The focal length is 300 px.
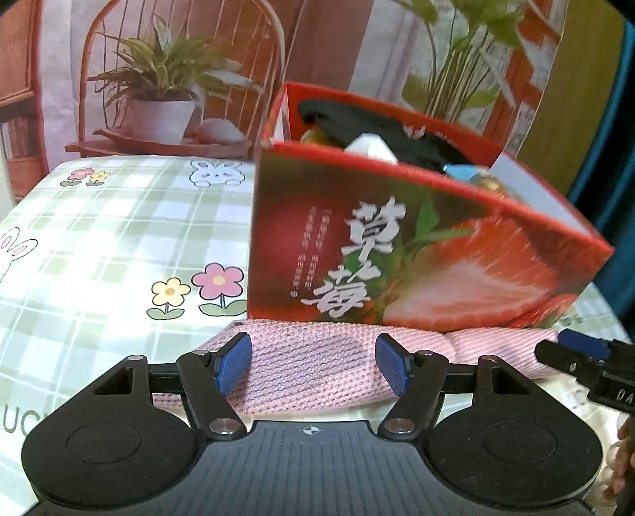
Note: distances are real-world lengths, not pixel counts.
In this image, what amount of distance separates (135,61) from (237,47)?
18.0cm

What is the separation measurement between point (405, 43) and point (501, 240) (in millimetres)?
397

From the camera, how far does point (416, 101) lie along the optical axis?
419 mm

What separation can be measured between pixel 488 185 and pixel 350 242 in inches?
6.07

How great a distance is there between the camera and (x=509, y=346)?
169 mm

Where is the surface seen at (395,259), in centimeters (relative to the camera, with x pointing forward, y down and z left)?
(14.7, -0.2, -4.2)

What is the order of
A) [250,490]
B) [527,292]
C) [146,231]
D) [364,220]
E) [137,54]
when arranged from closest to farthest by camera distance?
[250,490] < [364,220] < [527,292] < [146,231] < [137,54]

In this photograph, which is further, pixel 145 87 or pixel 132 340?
pixel 145 87

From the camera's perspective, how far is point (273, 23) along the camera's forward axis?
33.1 centimetres

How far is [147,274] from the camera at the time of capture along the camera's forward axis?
0.20 m

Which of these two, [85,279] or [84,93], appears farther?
[84,93]

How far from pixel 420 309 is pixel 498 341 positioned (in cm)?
6.9

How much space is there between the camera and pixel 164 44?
1.081 feet

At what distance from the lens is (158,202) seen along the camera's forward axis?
0.880 ft

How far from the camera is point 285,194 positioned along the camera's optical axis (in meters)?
0.12

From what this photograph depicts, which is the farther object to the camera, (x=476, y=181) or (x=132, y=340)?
(x=476, y=181)

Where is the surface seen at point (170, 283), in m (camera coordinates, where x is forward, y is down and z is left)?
(0.199, 0.014, 0.103)

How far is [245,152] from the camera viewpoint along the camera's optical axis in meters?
0.47

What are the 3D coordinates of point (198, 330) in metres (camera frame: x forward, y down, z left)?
(0.177, 0.042, 0.073)

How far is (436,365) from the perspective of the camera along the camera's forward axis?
3.48 inches

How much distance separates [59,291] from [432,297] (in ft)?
0.87

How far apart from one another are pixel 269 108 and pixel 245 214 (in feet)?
0.82

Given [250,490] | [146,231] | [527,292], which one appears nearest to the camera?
[250,490]
